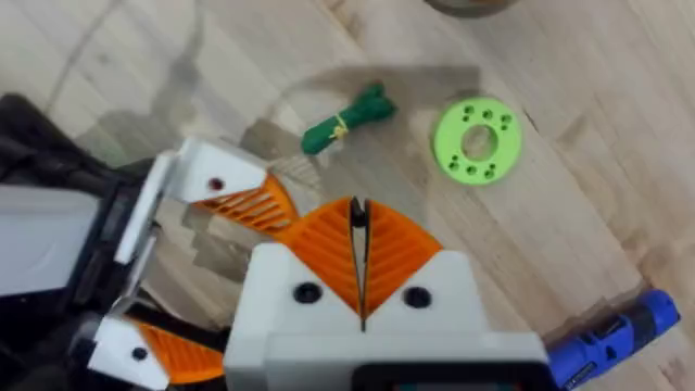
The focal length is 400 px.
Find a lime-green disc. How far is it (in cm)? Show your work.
Pixel: (476, 112)
Edge pixels: (457, 180), (498, 100)
Apparent size = sqrt((498 - 457)**2 + (180 - 100)**2) = 90 px
Physical size ~ 8.8 cm
Depth = focal length * physical size / apparent size = 400 * 8.8 / 90 = 39.1 cm
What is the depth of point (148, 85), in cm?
39.7
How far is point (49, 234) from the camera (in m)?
0.210
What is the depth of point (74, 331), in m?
0.242
